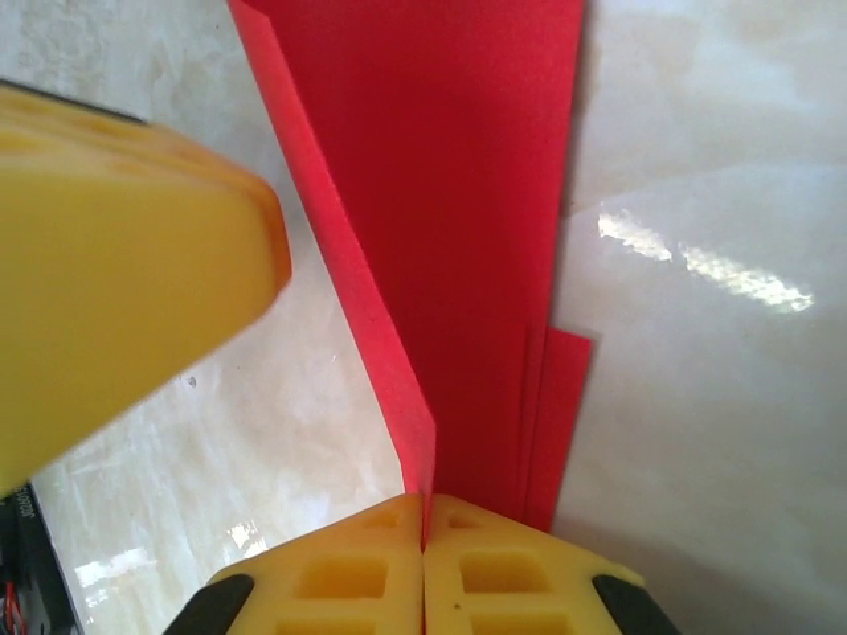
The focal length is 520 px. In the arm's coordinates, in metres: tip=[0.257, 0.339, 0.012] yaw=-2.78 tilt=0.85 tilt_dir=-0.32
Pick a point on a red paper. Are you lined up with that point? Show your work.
Red paper: pixel (421, 113)
Spot straight below the gripper: (439, 514)
Error right in the picture ≈ 0.006 m (measured in the arm's xy plane; from this camera angle, the point appears left of the landing spot)
Error up in the picture ≈ 0.069 m
Picture right, in the arm's axes = (cos(yaw), sin(yaw)) = (cos(-2.78), sin(-2.78)) = (-0.935, -0.354)
Picture up, in the arm's axes = (-sin(yaw), cos(yaw)) = (0.354, -0.935)
Move = error right · picture right + error up · picture up = 0.006 · (-0.935, -0.354) + 0.069 · (0.354, -0.935) = (0.019, -0.067) m
Target = tip + move = (0.257, 0.339) + (0.019, -0.067) = (0.276, 0.272) m
Distance to move = √(0.019² + (-0.067)²) = 0.070 m
Lined up (within 0.02 m)? 0.070 ≥ 0.02, so no
